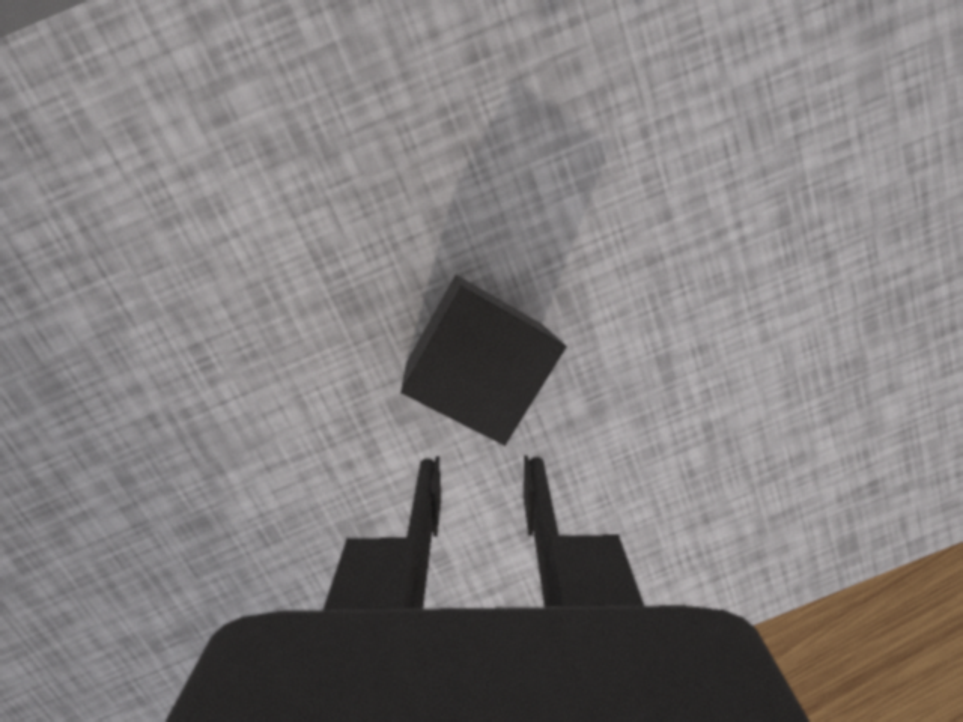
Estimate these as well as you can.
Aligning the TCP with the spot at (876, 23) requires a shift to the right.
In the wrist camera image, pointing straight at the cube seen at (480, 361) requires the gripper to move up.
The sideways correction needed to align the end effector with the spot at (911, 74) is 18.7 cm to the right.
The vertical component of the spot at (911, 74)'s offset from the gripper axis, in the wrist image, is 11.9 cm up.
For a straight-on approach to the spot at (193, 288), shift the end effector 12.2 cm to the left and 3.4 cm up.
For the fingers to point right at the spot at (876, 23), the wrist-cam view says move up.
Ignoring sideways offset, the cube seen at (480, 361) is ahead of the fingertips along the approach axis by 4.9 cm.
